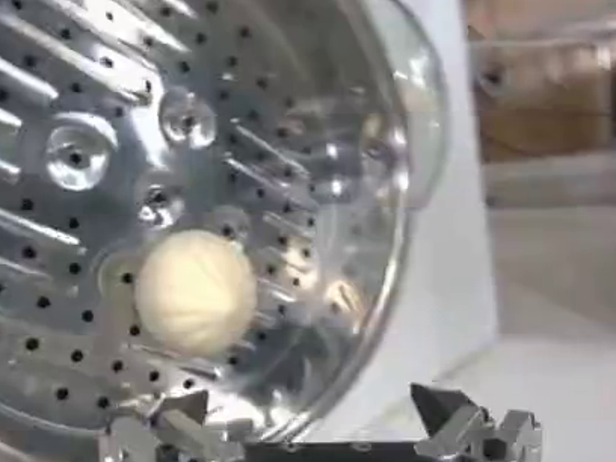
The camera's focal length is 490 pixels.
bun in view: True
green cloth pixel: Not in this picture
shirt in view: False
